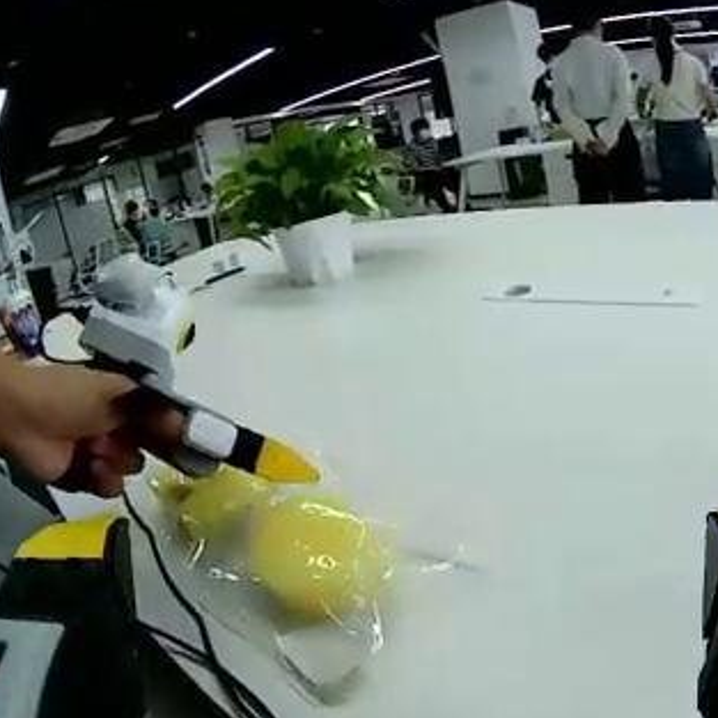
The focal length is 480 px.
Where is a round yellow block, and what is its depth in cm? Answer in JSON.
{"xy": [320, 558], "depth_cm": 24.5}
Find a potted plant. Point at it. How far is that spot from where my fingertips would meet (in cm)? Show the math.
Where the fingertips would meet: at (459, 506), depth ≈ 12.8 cm
Potted plant: at (294, 186), depth ≈ 81.7 cm
Ahead = object depth - fingertip depth = 81.7 - 12.8 = 68.9 cm
Right of the fingertips ≈ -23.2 cm
Down from the fingertips ≈ -27.3 cm
Distance = sqrt(ahead^2 + right^2 + down^2) = sqrt(68.9^2 + (-23.2)^2 + (-27.3)^2) = 77.7 cm
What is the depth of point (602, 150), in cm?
224.9
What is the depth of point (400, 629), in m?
0.230
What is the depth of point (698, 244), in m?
0.703
